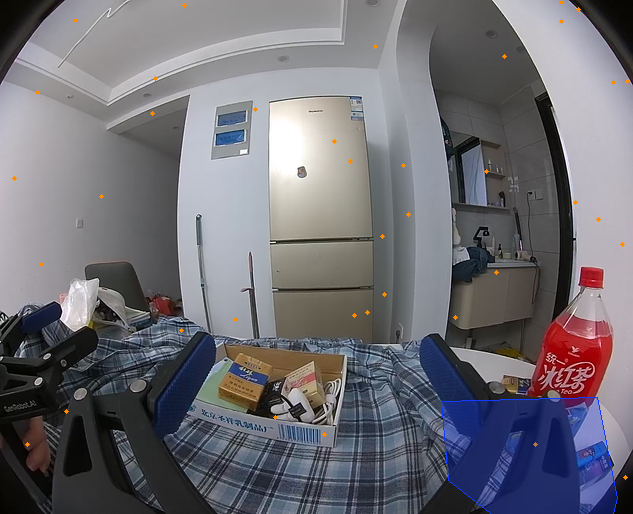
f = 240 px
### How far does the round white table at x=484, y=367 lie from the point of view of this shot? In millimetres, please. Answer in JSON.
{"answer_mm": 349}

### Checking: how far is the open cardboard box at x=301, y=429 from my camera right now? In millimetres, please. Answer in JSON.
{"answer_mm": 224}

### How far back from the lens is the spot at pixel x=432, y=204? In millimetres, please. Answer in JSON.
{"answer_mm": 1228}

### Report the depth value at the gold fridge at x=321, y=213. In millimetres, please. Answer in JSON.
{"answer_mm": 1193}

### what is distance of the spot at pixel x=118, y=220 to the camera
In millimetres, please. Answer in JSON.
{"answer_mm": 2194}

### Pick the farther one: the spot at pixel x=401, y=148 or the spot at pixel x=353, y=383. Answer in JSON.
{"answer": "spot at pixel x=401, y=148"}

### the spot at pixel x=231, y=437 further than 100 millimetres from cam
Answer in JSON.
{"answer": true}

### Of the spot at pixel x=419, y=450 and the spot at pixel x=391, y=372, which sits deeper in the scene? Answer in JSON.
{"answer": "spot at pixel x=391, y=372"}

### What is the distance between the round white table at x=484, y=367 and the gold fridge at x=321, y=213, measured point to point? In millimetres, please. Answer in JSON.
{"answer_mm": 999}

